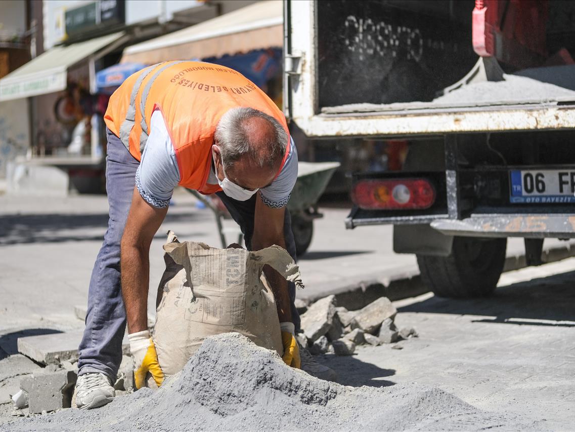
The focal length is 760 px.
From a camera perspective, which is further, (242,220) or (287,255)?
(242,220)

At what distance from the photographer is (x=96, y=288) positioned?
304cm

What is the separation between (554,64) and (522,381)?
2768mm

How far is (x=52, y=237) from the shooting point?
9319 millimetres

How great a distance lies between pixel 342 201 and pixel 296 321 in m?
12.6

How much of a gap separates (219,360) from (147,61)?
39.0 feet

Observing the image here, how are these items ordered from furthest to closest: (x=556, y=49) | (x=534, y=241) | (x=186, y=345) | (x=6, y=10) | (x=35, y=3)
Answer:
(x=35, y=3), (x=6, y=10), (x=556, y=49), (x=534, y=241), (x=186, y=345)

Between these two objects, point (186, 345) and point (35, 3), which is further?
point (35, 3)

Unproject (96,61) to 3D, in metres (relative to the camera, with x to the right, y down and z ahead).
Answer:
(-5.26, -4.26, 21.07)

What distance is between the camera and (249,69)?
13148 mm

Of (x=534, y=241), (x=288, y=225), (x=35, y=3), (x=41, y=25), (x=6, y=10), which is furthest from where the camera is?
(x=41, y=25)

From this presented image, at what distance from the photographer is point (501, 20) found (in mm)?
5025

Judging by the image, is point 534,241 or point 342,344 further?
point 534,241

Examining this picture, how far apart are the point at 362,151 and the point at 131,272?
1477cm

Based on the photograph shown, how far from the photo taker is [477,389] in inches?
127

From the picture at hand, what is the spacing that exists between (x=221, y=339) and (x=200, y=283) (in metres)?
0.29

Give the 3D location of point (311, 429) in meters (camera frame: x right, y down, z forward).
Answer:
(0.07, 0.65, 2.34)

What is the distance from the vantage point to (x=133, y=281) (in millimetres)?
2865

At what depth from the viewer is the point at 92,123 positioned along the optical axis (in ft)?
69.7

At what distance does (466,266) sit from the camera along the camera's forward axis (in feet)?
16.9

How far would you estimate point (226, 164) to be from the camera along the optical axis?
2598 millimetres

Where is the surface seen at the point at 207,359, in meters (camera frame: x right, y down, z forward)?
(-0.27, 0.47, 2.53)

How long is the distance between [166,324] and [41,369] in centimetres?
115
